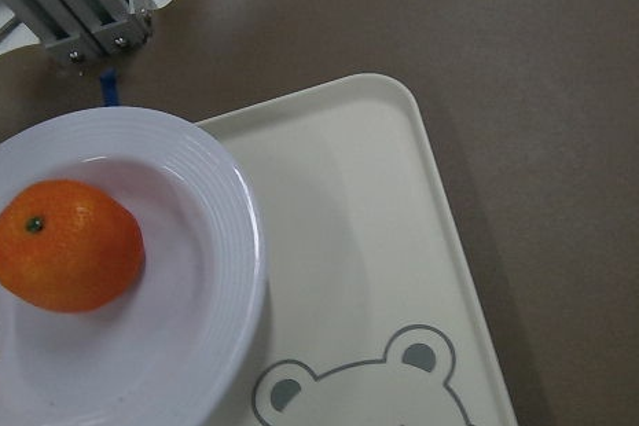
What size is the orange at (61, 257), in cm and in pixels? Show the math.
Physical span ≈ 6.8 cm
Opposite edges: (37, 306), (96, 188)
Apparent span = √((96 - 37)² + (306 - 188)²) = 132 px
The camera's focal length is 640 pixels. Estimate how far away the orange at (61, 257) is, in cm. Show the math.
Depth = focal length × physical span / apparent span = 640 × 6.8 / 132 = 33.0 cm
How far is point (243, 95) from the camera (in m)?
0.404
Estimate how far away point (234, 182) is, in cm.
35.0
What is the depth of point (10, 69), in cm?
45.2
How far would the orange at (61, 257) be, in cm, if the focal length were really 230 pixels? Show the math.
Depth = focal length × physical span / apparent span = 230 × 6.8 / 132 = 11.8 cm
